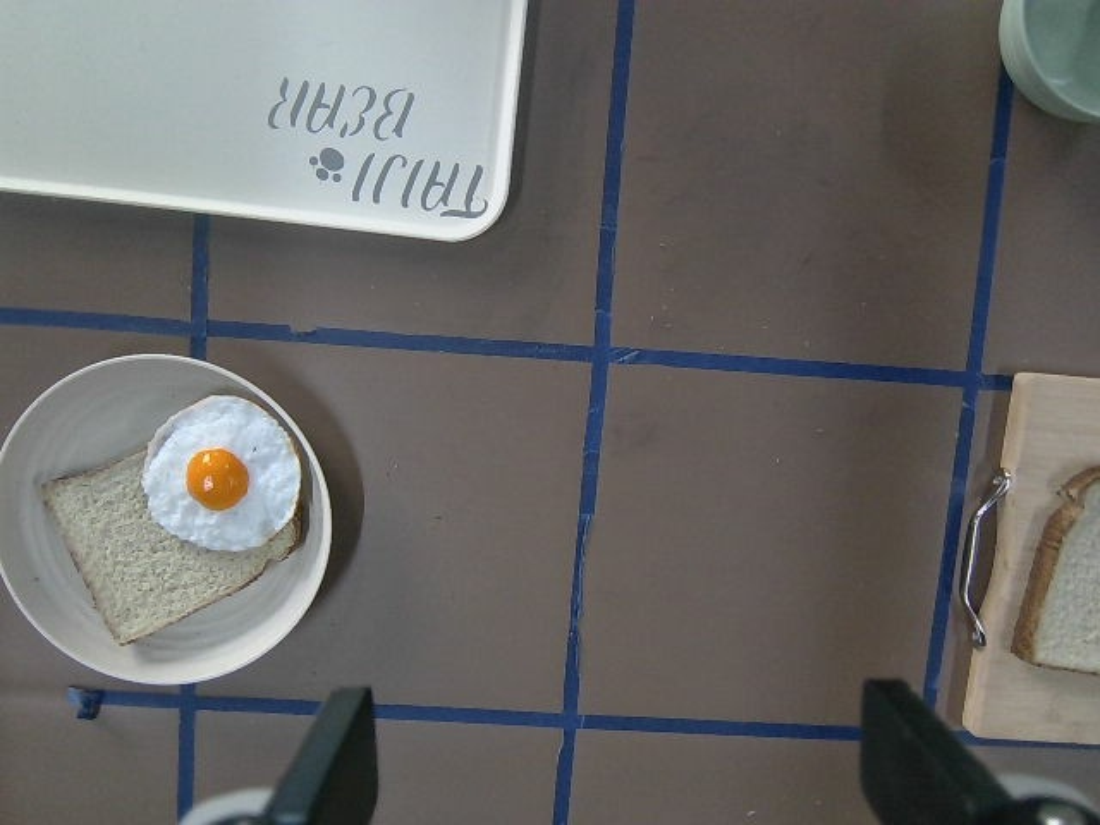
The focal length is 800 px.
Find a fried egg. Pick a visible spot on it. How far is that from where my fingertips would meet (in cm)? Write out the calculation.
Where the fingertips would meet: at (613, 702), depth ≈ 16.0 cm
Fried egg: at (224, 468), depth ≈ 45.1 cm
Forward = object depth - fingertip depth = 45.1 - 16.0 = 29.1 cm
Right of the fingertips ≈ -19.7 cm
Down from the fingertips ≈ -2.8 cm
Distance = √(forward² + right² + down²) = √(29.1² + (-19.7)² + (-2.8)²) = 35.3 cm
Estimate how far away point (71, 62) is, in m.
0.456
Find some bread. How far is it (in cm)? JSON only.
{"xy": [146, 576], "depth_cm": 46.7}
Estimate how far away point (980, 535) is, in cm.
50.7
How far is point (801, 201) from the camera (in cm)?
48.1
